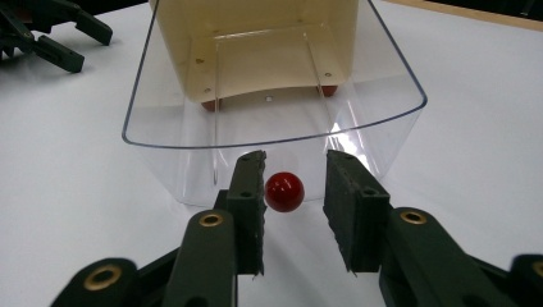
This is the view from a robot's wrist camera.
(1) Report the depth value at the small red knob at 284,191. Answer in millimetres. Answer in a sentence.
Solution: From where the picture was taken, the small red knob at 284,191 is about 102 mm away.
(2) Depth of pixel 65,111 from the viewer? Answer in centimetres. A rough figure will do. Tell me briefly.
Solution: Pixel 65,111 lies at roughly 25 cm from the camera.
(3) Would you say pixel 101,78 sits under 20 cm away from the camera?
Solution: No.
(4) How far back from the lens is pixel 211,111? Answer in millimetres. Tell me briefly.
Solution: In camera coordinates, pixel 211,111 has a depth of 225 mm.
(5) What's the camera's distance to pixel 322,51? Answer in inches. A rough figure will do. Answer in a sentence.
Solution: Relative to the camera, pixel 322,51 sits at a depth of 10 in.
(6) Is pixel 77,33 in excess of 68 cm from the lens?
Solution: No.
